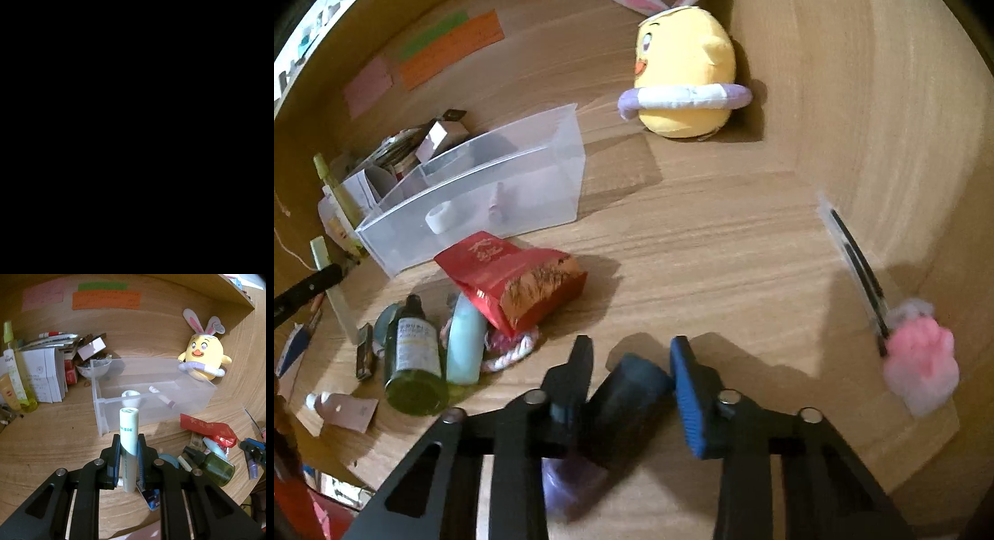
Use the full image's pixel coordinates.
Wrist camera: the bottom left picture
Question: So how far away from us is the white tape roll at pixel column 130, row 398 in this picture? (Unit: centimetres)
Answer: 17.7

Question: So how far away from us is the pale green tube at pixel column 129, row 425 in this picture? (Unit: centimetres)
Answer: 10.1

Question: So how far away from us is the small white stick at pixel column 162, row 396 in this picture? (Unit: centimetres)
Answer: 19.7

